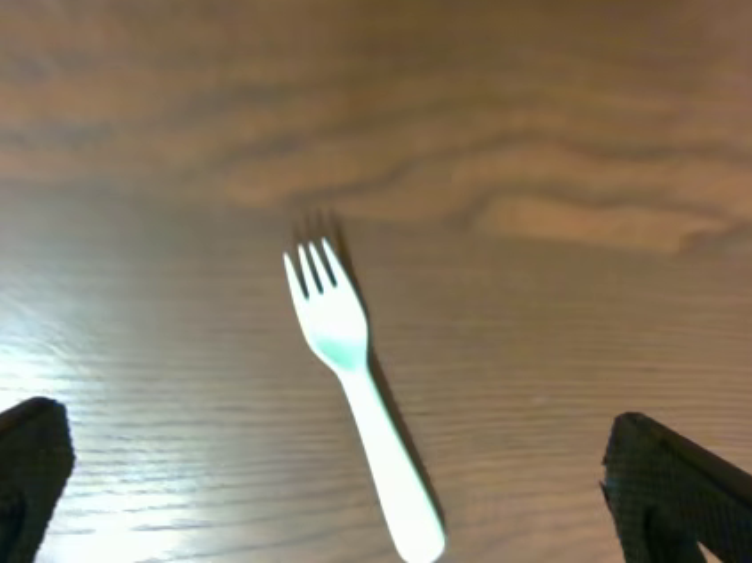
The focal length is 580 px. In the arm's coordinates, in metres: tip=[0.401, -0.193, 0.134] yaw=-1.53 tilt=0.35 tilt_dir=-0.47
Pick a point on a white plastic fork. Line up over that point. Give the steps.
White plastic fork: pixel (328, 306)
Where the gripper would land: (272, 282)
Gap right in the picture ~ 0.022 m
Gap up in the picture ~ -0.010 m
Picture right, in the arm's axes = (cos(yaw), sin(yaw)) = (cos(-1.53), sin(-1.53)) = (0.041, -0.999)
Picture up, in the arm's axes = (-sin(yaw), cos(yaw)) = (0.999, 0.041)
Move = gap right * picture right + gap up * picture up = 0.022 * (0.041, -0.999) + (-0.010) * (0.999, 0.041) = (-0.009, -0.022) m
Target = tip + move = (0.401, -0.193) + (-0.009, -0.022) = (0.392, -0.215) m
Distance to move = sqrt((-0.009)**2 + (-0.022)**2) = 0.024 m
Already lined up (within 0.02 m)? 0.024 >= 0.02, so no
